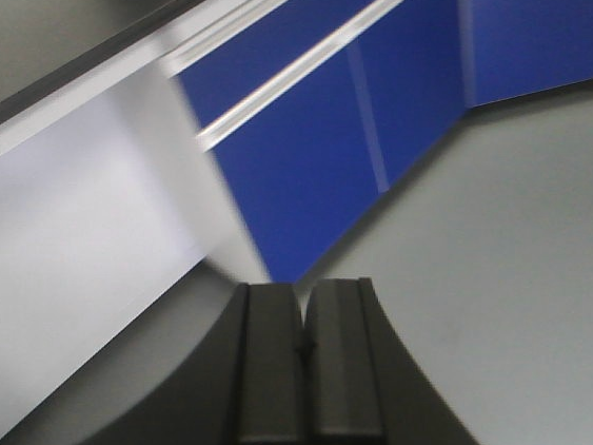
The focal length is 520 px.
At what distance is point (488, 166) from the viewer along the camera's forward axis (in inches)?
52.48

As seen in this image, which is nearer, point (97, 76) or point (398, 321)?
point (97, 76)

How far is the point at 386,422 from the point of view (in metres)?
0.077

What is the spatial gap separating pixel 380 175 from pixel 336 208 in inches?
5.75

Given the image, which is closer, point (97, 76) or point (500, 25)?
point (97, 76)

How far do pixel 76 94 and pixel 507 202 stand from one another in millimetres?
967

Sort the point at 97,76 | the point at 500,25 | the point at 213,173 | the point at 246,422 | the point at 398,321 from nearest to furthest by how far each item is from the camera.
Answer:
the point at 246,422 < the point at 97,76 < the point at 213,173 < the point at 398,321 < the point at 500,25

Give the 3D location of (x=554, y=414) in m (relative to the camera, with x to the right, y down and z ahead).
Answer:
(0.432, 0.321, 0.897)

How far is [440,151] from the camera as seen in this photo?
1423 mm

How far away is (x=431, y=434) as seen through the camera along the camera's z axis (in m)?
0.074

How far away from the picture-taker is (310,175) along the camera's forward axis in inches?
41.17

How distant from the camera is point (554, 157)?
4.244 feet

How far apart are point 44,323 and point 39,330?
0.064 feet

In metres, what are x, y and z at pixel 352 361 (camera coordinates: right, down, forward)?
(0.010, 0.024, 0.091)

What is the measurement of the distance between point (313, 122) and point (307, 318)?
911 millimetres

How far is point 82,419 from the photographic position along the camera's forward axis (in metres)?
1.165

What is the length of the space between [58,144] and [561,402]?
1.056 meters

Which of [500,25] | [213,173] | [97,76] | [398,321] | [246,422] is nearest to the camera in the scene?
[246,422]

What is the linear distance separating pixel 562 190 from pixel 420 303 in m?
0.449

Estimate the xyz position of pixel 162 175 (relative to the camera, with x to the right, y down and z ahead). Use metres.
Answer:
(-0.310, -0.109, 1.206)

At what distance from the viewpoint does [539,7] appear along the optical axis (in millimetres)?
1190

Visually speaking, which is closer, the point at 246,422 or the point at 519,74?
the point at 246,422

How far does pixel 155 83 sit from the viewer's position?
0.882m
